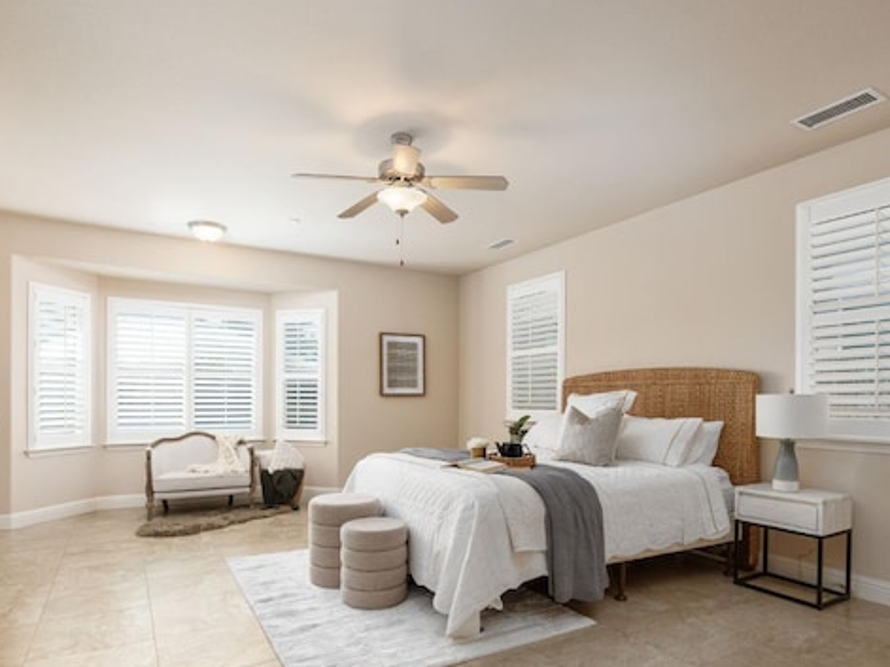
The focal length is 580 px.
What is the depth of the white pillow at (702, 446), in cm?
419.9
